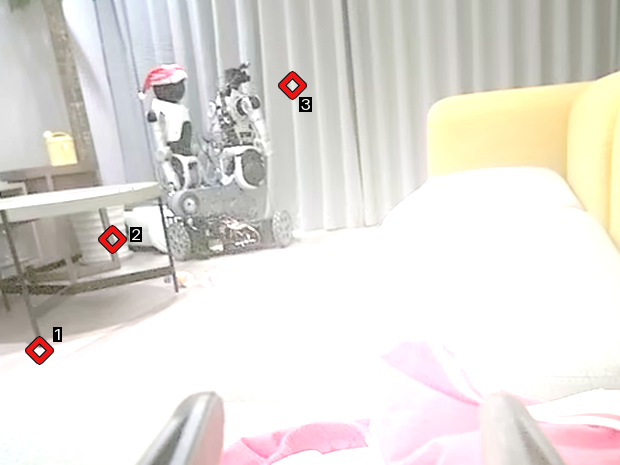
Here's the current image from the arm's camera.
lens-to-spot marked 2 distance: 3.6 meters
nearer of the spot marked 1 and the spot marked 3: the spot marked 1
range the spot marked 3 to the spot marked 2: 1.4 meters
